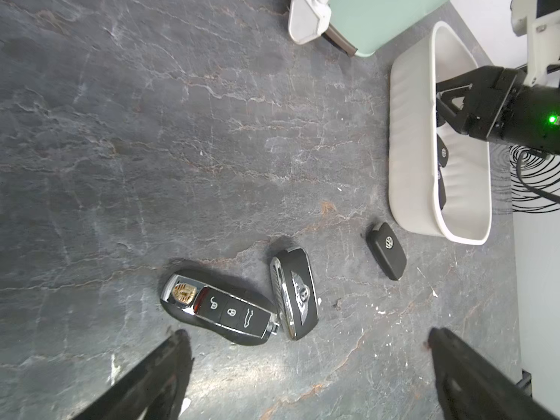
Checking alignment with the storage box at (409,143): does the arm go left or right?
Hmm, right.
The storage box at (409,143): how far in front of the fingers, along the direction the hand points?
About 8.5 in, forward only.
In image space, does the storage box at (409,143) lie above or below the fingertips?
In the frame, the storage box at (409,143) is above the fingertips.
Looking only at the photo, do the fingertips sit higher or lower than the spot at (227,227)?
In the photo, the fingertips appear lower than the spot at (227,227).
